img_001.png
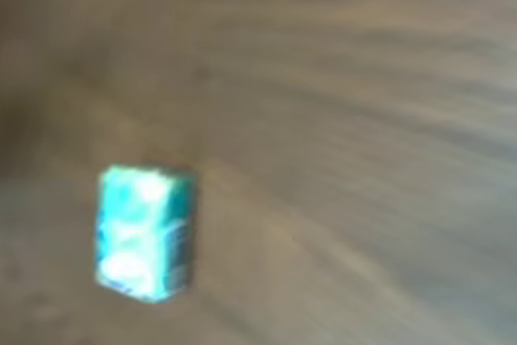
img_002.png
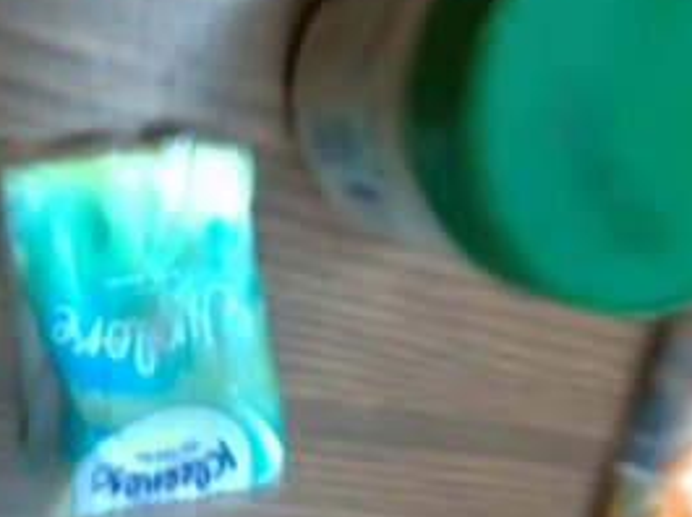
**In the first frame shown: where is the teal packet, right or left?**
left

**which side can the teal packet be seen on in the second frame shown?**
left

